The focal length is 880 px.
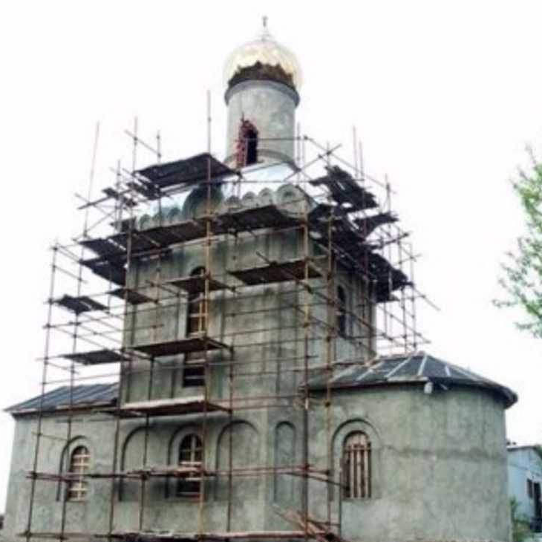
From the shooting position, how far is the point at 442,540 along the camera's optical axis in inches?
753

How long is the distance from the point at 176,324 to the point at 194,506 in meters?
4.82

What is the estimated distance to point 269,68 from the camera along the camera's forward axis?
2744 centimetres

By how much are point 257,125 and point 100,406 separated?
9.69 m

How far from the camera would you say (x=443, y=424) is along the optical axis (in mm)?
20069

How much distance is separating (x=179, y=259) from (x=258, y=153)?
187 inches

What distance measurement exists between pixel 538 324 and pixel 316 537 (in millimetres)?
7276

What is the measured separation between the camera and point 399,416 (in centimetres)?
2021

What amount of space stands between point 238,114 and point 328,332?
336 inches

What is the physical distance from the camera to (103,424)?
945 inches

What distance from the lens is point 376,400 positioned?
20.6m

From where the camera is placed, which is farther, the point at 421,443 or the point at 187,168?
the point at 187,168

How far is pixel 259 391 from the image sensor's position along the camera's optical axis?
844 inches

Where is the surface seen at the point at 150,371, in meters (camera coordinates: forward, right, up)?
(23.25, -3.19, -2.66)

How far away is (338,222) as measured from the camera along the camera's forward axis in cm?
2324

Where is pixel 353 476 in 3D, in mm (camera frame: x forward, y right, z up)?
(20442, 1925, -4775)

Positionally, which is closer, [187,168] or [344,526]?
[344,526]

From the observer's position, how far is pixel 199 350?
22.1m

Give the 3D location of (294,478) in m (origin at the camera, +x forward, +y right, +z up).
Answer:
(21.03, 0.56, -4.97)

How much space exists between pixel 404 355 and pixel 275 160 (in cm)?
760

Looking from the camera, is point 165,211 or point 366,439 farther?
point 165,211
